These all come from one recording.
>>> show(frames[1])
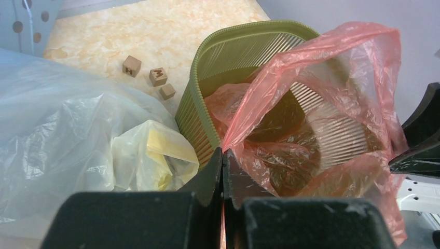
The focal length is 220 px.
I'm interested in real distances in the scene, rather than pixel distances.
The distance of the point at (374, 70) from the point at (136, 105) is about 0.282 m.
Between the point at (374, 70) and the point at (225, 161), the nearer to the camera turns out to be the point at (225, 161).
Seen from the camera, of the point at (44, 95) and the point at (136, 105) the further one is the point at (136, 105).
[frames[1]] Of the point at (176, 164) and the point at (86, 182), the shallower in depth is the point at (86, 182).
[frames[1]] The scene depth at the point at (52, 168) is 0.201 m.
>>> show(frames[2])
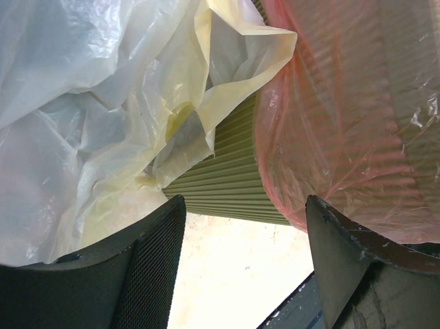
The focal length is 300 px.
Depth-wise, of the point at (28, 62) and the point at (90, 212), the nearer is the point at (28, 62).
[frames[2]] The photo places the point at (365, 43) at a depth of 0.109 m.
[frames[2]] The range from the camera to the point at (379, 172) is 0.112 m.
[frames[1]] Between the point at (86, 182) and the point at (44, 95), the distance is 0.093 m.
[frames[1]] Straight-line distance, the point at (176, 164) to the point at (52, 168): 0.127 m.
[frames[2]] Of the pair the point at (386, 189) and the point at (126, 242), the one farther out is the point at (386, 189).
